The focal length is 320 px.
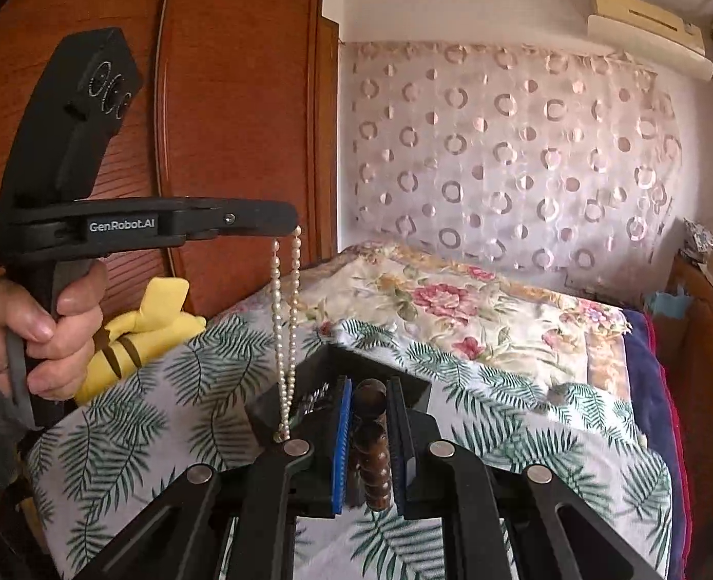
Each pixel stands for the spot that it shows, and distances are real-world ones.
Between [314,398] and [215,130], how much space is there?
94.9 cm

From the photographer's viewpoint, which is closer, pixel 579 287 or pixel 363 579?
pixel 363 579

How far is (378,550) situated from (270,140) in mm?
1245

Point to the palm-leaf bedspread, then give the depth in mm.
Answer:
[499,425], 291 mm

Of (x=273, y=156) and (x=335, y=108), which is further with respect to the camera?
(x=335, y=108)

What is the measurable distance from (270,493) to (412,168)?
7.170 feet

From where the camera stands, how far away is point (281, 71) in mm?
1002

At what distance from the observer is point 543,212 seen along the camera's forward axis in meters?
1.664

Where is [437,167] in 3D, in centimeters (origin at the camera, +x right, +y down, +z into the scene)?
(52.3, -81.2, 193.4)

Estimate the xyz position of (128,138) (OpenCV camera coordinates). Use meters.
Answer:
(-0.650, -0.439, 0.647)

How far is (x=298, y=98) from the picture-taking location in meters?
1.129

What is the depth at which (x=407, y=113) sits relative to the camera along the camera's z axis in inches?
74.03

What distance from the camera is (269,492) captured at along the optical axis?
2.35 inches

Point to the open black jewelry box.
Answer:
(329, 374)

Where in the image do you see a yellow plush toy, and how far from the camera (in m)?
(134, 333), 0.596 m

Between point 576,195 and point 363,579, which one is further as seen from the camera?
point 576,195

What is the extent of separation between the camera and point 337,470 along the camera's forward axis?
2.83 inches

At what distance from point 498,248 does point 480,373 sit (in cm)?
139.8

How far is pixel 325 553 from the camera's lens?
182 millimetres

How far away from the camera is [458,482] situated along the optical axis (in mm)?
61
